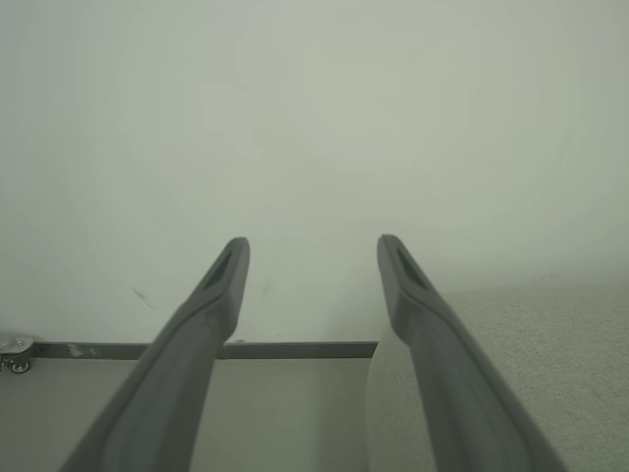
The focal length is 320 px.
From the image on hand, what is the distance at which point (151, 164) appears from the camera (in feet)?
1.793

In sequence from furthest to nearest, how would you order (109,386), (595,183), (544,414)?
(109,386) > (595,183) > (544,414)

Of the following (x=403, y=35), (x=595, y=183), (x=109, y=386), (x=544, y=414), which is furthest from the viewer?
(x=109, y=386)

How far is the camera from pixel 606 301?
33.9cm

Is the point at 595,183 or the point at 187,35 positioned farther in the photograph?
the point at 595,183

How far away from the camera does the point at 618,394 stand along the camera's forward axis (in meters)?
0.237

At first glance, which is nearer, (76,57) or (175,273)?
(76,57)

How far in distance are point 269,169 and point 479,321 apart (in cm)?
38.3

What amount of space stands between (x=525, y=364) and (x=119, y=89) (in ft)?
2.059

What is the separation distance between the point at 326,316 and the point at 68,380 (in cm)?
59.5

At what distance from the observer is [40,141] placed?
528 millimetres

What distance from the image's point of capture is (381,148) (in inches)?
21.16

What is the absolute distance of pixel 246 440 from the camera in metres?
0.563

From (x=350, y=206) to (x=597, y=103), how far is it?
396 mm

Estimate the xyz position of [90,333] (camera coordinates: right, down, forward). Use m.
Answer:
(-0.517, 0.223, 0.700)

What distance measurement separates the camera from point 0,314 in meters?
0.673

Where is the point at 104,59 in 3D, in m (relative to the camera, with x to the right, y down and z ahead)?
(-0.314, -0.264, 0.482)

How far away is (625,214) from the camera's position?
0.580 meters

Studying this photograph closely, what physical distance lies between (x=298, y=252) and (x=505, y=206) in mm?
371

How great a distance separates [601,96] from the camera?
1.637ft

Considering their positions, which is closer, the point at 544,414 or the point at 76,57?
the point at 544,414

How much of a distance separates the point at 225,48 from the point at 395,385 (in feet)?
1.628

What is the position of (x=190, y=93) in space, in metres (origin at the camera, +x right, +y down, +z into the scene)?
(-0.190, -0.217, 0.503)
